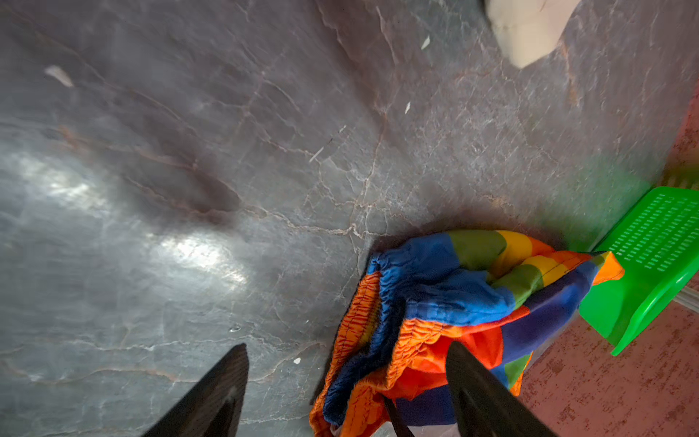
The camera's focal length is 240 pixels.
<question>Depth of pixel (x=586, y=417) from the viewer? Round it.</question>
<answer>approximately 25 inches</answer>
<question>distance from camera to the bunched waistband at (x=378, y=325)? Round it.</question>
<answer>approximately 7 inches</answer>
<question>What distance separates pixel (x=361, y=153) from the camera? Round it.</question>
<answer>approximately 5 inches</answer>
<question>hey which is further back, pixel (x=538, y=97) or pixel (x=315, y=136)</question>
<answer>pixel (x=538, y=97)</answer>
<question>Which is further off, pixel (x=67, y=178) or pixel (x=418, y=417)?</question>
<answer>pixel (x=418, y=417)</answer>
